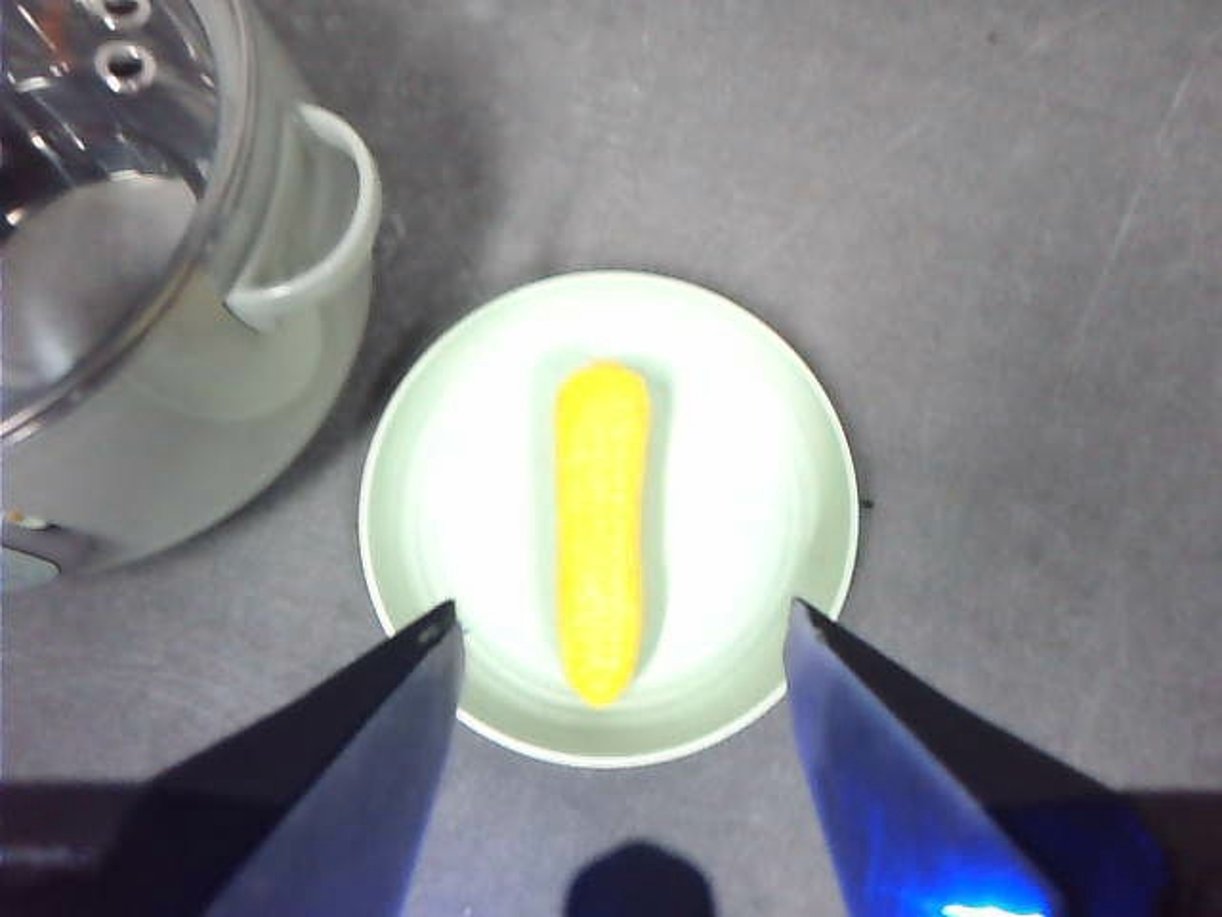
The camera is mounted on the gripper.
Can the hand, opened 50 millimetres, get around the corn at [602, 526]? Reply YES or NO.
YES

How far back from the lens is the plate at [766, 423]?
37.1 centimetres

